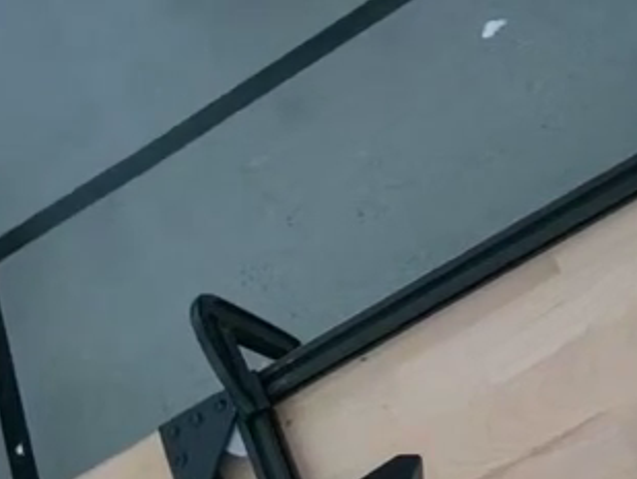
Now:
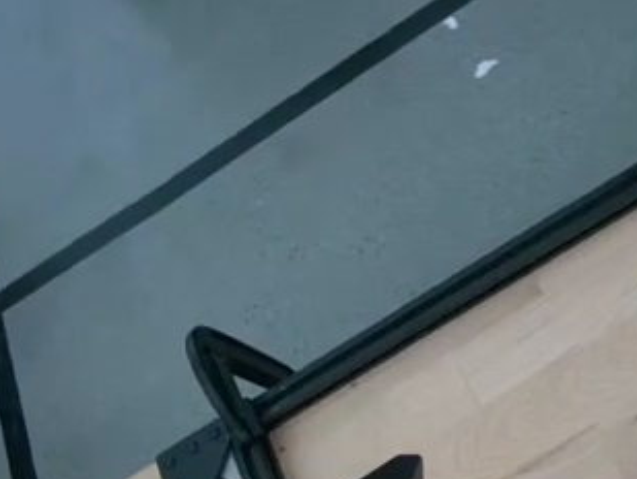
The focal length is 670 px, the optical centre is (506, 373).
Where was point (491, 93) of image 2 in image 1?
[499, 55]
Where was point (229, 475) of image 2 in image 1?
[235, 448]
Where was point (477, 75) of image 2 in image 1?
[484, 35]
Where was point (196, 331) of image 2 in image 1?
[201, 299]
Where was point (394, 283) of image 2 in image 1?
[395, 249]
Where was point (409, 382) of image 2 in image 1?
[420, 359]
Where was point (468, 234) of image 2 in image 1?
[471, 200]
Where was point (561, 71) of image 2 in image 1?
[571, 34]
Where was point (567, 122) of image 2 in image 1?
[576, 88]
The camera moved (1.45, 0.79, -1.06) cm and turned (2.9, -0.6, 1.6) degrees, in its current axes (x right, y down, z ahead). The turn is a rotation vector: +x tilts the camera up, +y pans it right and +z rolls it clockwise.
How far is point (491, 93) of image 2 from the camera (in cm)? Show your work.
Same point in image 1: (499, 55)
Lens distortion: small
With the camera's turn undone = (499, 55) rotated by (-2.9, 0.6, -1.6) degrees = (498, 96)
Disparity in x = 498 - 491 = 7 px, too small to triangulate
Depth: about 152.3 cm
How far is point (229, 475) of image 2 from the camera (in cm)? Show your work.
Same point in image 1: (235, 448)
Lens distortion: small
With the camera's turn undone = (235, 448) rotated by (-2.9, 0.6, -1.6) degrees = (244, 490)
Disparity in x = 244 - 229 = 15 px
Pixels from centre = 244 - 506 = -262 px
Depth = (focal length * move right - pixels from centre * move ahead) / disparity = (670 * 1.45 - (-262) * (-1.06)) / 15 = (971.5 - 277.72) / 15 = 693.78 / 15 = 46.3 cm
